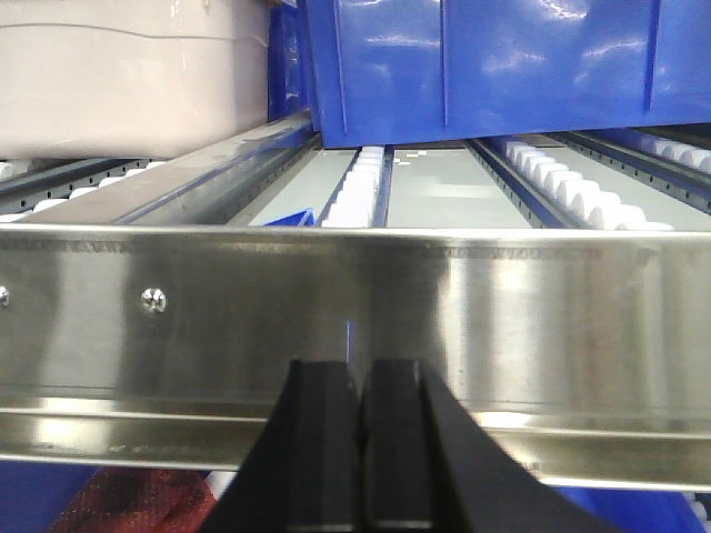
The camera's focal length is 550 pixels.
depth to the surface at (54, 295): 7.3 inches
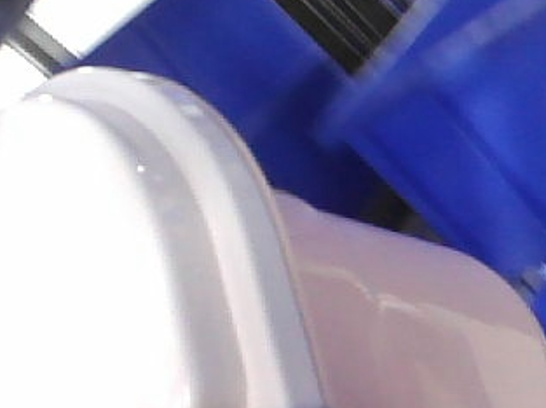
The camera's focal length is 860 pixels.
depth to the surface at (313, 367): 4.5 inches
